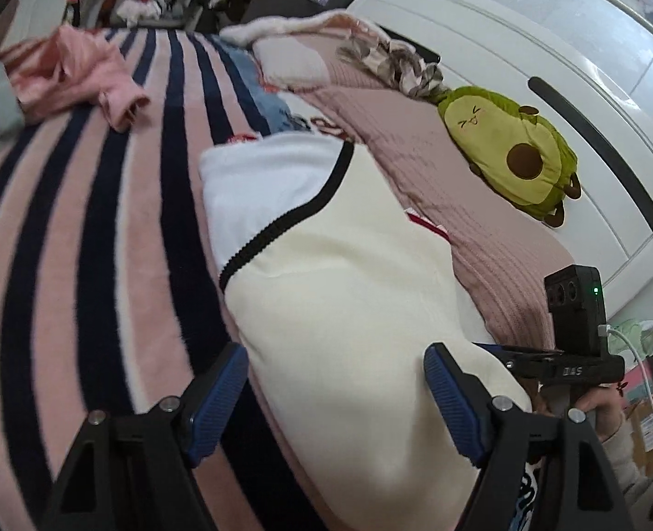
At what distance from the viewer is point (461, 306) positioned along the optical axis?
31.9 cm

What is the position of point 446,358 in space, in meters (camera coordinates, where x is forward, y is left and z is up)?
(0.104, -0.049, -0.038)

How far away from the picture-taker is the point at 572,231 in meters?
0.491

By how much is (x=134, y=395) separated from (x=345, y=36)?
89.7cm

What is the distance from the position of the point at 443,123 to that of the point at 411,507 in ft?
2.218

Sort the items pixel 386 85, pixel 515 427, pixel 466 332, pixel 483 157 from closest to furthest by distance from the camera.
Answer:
1. pixel 515 427
2. pixel 466 332
3. pixel 483 157
4. pixel 386 85

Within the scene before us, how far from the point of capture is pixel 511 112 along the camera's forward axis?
473 mm

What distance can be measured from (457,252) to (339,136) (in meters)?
0.288

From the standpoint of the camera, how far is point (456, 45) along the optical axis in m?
0.626

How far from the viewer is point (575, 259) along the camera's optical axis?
0.491 m

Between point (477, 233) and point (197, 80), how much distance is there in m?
0.547

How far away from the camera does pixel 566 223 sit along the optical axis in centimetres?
49.4

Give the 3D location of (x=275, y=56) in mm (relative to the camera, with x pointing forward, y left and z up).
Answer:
(557, 131, 520)

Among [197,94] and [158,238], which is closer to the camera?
[158,238]

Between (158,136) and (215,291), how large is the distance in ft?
0.725

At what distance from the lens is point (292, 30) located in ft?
2.033

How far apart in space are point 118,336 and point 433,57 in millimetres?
1013

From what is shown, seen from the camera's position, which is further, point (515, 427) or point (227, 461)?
point (227, 461)

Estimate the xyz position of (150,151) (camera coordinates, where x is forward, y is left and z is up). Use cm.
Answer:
(24.7, 19.2, 12.4)

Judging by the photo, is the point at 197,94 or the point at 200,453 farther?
the point at 197,94

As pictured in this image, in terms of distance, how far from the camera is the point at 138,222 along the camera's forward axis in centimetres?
19.1

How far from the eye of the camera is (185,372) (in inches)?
5.67

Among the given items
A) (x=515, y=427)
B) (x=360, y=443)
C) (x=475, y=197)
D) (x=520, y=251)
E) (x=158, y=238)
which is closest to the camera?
(x=515, y=427)
